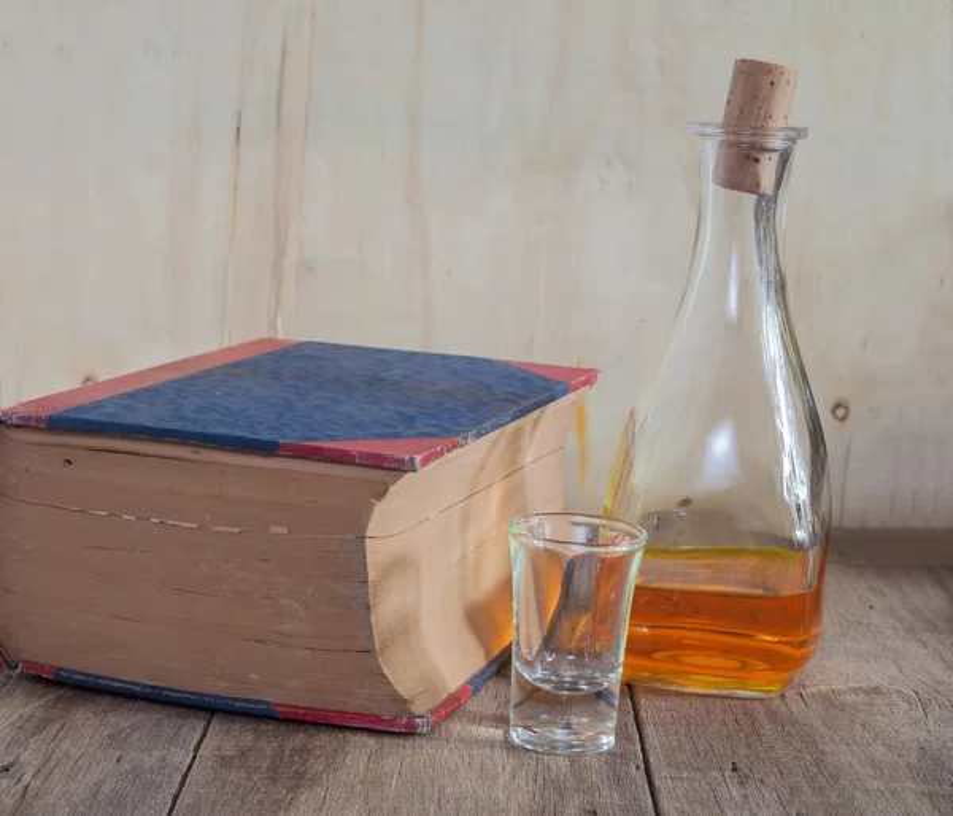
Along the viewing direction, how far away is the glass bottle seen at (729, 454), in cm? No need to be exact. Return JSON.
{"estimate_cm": 71}
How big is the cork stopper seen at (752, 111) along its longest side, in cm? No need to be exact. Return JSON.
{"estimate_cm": 4}
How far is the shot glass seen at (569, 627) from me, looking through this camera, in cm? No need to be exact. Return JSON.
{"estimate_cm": 65}
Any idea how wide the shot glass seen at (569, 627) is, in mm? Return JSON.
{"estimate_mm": 34}
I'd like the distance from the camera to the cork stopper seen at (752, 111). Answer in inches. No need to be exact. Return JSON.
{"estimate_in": 27}
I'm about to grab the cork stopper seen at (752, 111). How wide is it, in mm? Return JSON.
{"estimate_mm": 20}
